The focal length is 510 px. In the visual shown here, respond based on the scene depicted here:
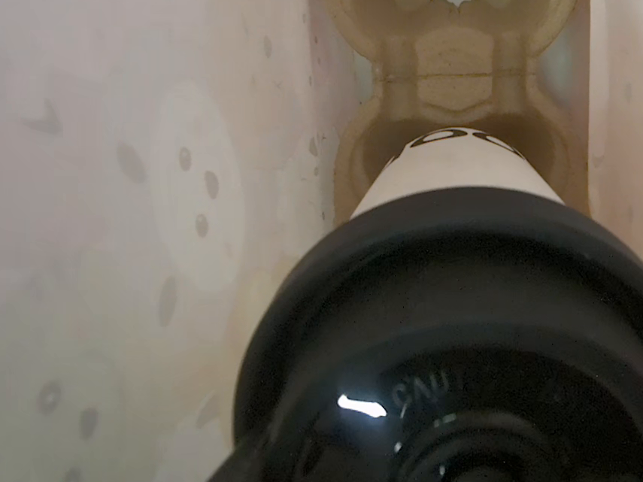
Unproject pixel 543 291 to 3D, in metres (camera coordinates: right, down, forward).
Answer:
(0.032, 0.007, 0.071)

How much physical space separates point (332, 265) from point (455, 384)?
27mm

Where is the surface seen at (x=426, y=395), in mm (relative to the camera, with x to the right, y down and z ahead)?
(15, 20, 75)

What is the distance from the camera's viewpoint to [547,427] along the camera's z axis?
0.07 m

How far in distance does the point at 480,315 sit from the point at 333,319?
0.02 m

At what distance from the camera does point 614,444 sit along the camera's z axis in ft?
0.23

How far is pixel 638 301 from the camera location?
2.95 inches

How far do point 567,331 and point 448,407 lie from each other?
0.065ft

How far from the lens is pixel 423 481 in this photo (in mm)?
78

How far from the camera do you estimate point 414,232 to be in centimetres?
8.0

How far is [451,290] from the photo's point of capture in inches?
2.89

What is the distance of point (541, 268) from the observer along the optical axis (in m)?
0.07

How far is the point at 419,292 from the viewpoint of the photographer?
0.246 feet

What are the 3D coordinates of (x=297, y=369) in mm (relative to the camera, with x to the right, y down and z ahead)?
(-2, 17, 84)

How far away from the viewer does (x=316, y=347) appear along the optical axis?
8.2 cm
